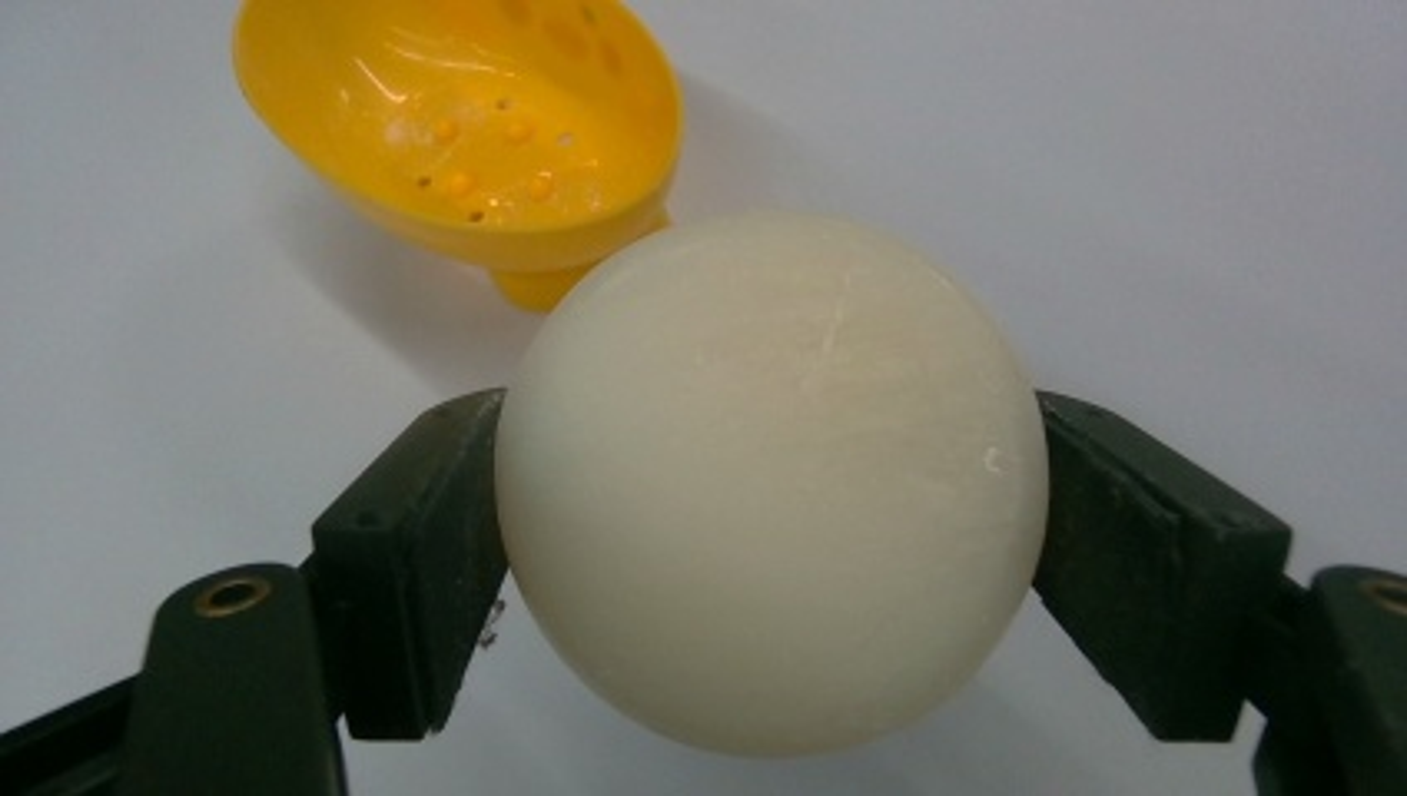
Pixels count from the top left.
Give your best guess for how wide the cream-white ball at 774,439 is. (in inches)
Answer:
That'd be about 2.5 inches.
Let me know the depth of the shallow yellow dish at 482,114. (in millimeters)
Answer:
That's 195 millimeters.
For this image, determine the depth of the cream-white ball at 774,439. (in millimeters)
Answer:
The camera is 78 millimeters from the cream-white ball at 774,439.
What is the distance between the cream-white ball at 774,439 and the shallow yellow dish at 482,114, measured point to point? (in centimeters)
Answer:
My estimate is 15.8 centimeters.
